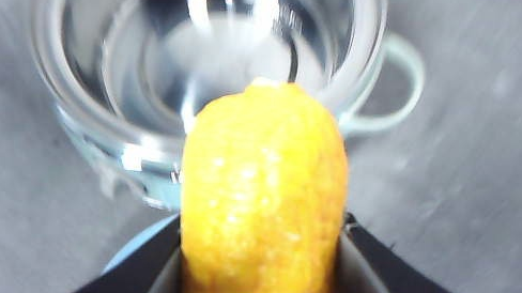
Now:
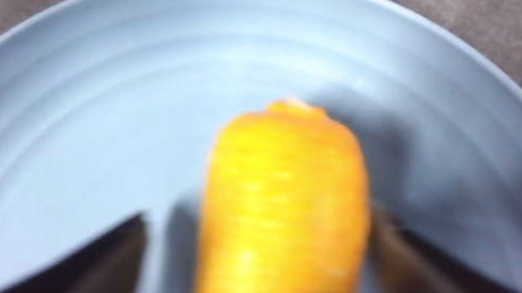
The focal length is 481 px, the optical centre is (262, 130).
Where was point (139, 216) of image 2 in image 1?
on the gripper
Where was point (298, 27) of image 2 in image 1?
hidden
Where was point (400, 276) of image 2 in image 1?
on the gripper
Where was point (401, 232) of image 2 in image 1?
on the gripper
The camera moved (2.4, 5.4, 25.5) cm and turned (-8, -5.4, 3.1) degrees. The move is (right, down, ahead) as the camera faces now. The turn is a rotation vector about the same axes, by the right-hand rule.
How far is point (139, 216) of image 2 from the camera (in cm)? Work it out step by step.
Match in image 1: it moves with the camera, so can't triangulate
Estimated depth ~ 12.2 cm
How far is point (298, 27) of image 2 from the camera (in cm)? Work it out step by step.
Match in image 1: hidden, so can't triangulate
Estimated depth ~ 13.8 cm
